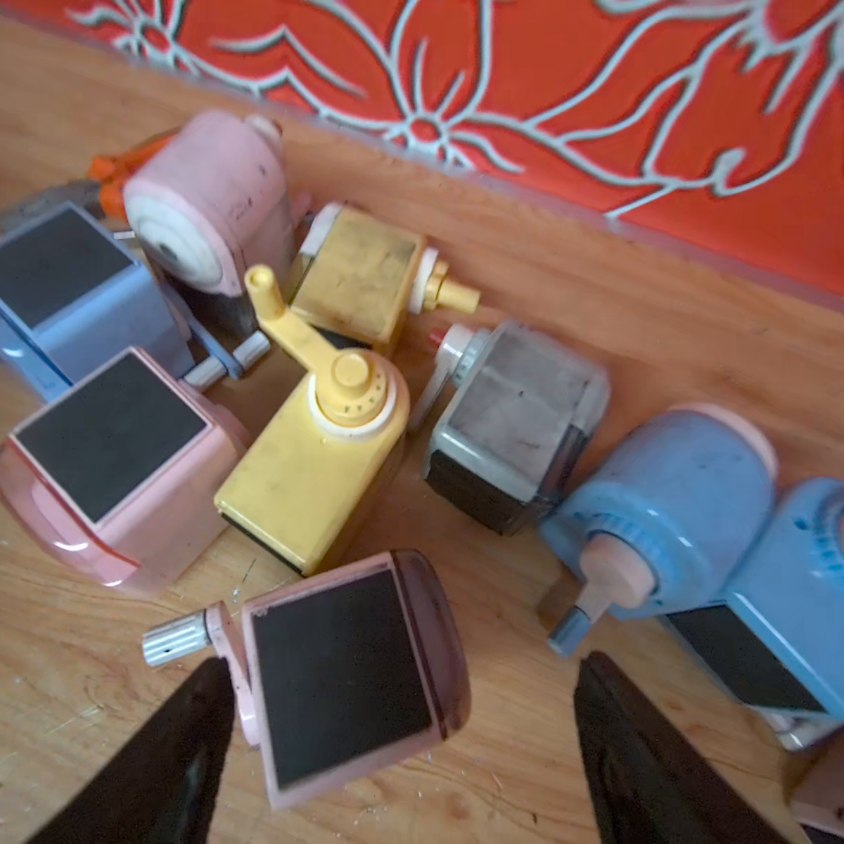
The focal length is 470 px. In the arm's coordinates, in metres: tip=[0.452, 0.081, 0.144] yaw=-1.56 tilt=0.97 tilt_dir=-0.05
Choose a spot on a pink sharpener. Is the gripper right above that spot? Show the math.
Pink sharpener: pixel (345, 672)
Going straight down, the gripper lands at: (393, 685)
Offset right in the image ≈ -0.014 m
Offset up in the image ≈ 0.003 m
Image right, in the arm's axes = (cos(yaw), sin(yaw)) = (cos(-1.56), sin(-1.56)) = (0.011, -1.000)
Image up, in the arm's axes = (-sin(yaw), cos(yaw)) = (1.000, 0.011)
Move = offset right * image right + offset up * image up = -0.014 * (0.011, -1.000) + 0.003 * (1.000, 0.011) = (0.003, 0.014) m
Goal = tip + move = (0.452, 0.081) + (0.003, 0.014) = (0.455, 0.095) m
Distance to move = sqrt(0.003^2 + 0.014^2) = 0.014 m
Lined up (within 0.02 m)? 0.014 < 0.02, so yes
